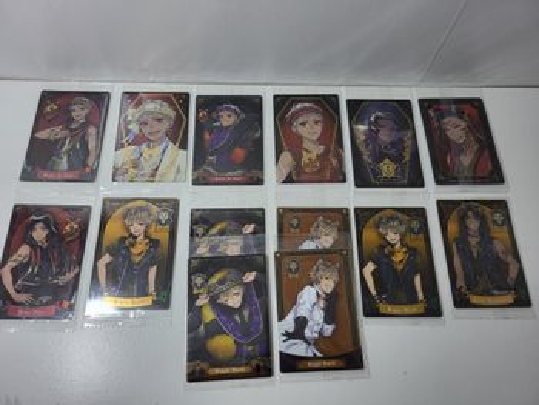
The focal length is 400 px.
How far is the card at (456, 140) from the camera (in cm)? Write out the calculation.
Edge pixels: (461, 97), (461, 184)
Physical size ≈ 7.6 cm
Size in pixels = 184 - 97 = 87 px
Distance = focal length * physical size / size in pixels = 400 * 7.6 / 87 = 34.9 cm
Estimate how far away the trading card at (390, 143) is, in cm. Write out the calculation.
Edge pixels: (384, 99), (384, 187)
Physical size ≈ 7.7 cm
Size in pixels = 187 - 99 = 88 px
Distance = focal length * physical size / size in pixels = 400 * 7.7 / 88 = 35.0 cm
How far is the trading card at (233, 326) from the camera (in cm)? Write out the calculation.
Edge pixels: (229, 256), (229, 379)
Physical size ≈ 9.0 cm
Size in pixels = 379 - 256 = 123 px
Distance = focal length * physical size / size in pixels = 400 * 9.0 / 123 = 29.3 cm
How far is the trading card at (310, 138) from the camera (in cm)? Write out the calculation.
Edge pixels: (310, 95), (310, 183)
Physical size ≈ 7.6 cm
Size in pixels = 183 - 95 = 88 px
Distance = focal length * physical size / size in pixels = 400 * 7.6 / 88 = 34.5 cm
